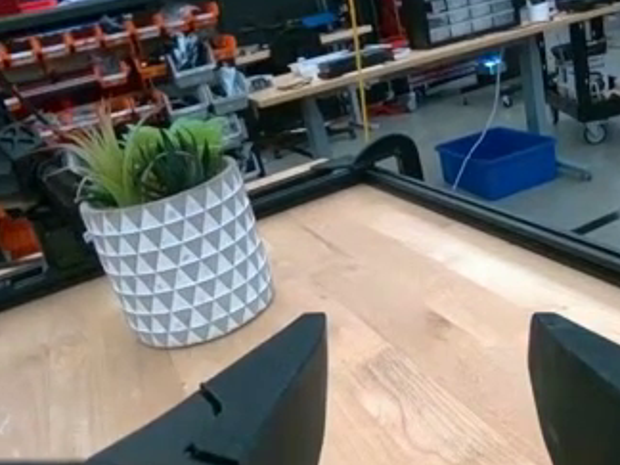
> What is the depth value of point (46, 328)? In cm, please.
Looks like 61.9 centimetres.
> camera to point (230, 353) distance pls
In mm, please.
It's roughly 483 millimetres from the lens.
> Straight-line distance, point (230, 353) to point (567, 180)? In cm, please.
Estimated: 255.6 centimetres.
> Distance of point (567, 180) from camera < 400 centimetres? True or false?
True.
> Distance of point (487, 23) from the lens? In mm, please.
Close to 2525 millimetres.
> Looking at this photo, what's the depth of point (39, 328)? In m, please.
The camera is 0.623 metres from point (39, 328).
